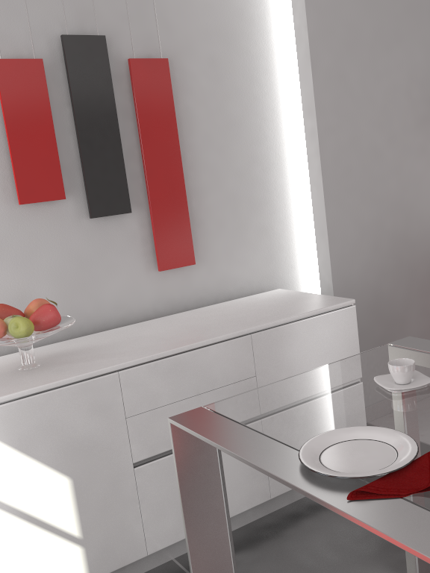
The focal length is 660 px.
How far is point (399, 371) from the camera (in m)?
1.530
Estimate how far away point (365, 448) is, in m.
1.196
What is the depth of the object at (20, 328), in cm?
244.0
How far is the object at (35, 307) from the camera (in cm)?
266.8
